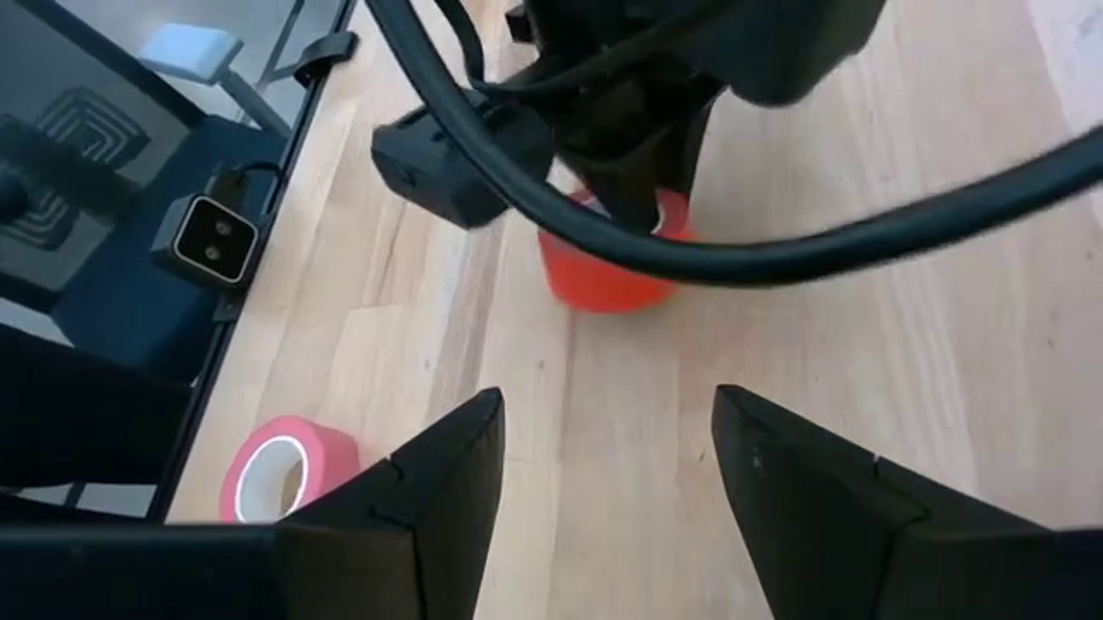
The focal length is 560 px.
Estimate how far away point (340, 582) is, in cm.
4.3
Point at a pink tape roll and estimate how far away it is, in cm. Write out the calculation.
Pixel: (288, 445)
Edge pixels: (221, 498), (342, 434)
Size in pixels = √((342 - 221)² + (498 - 434)²) = 137 px
Physical size ≈ 6.1 cm
Depth = focal length × physical size / size in pixels = 560 × 6.1 / 137 = 24.9 cm
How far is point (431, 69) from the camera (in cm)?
9.5
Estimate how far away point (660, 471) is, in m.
0.210
